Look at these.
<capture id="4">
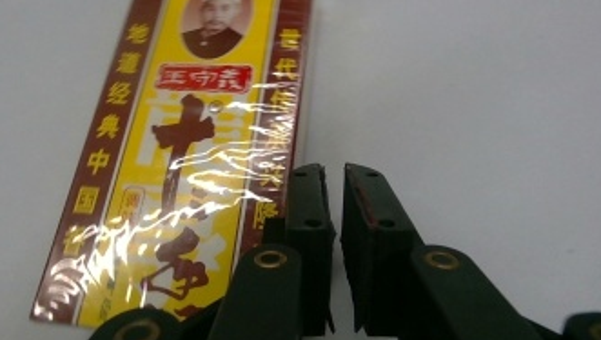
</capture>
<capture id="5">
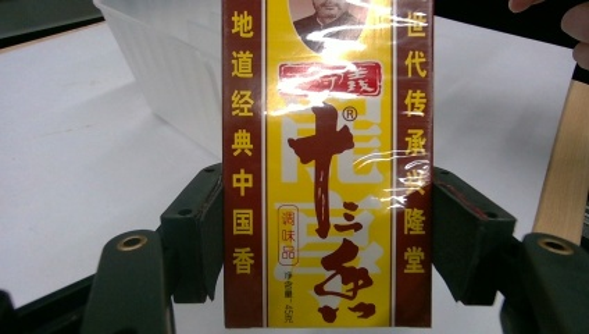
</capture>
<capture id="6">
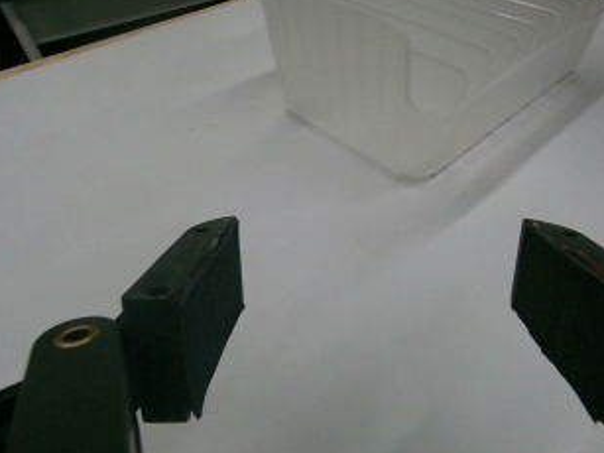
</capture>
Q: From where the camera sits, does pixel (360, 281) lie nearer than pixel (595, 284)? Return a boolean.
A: false
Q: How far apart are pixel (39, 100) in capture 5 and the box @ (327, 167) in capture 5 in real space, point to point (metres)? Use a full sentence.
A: The Euclidean distance from pixel (39, 100) in capture 5 to the box @ (327, 167) in capture 5 measures 0.311 m.
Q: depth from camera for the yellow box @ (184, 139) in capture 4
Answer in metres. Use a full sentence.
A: The yellow box @ (184, 139) in capture 4 has a depth from the camera of 0.109 m.
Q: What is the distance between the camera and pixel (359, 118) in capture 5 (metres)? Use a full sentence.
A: In camera coordinates, pixel (359, 118) in capture 5 has a depth of 0.078 m.
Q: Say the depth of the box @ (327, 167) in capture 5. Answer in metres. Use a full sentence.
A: The z-distance from the camera to the box @ (327, 167) in capture 5 is 0.079 m.
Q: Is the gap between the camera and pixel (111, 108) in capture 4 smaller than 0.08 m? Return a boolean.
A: false
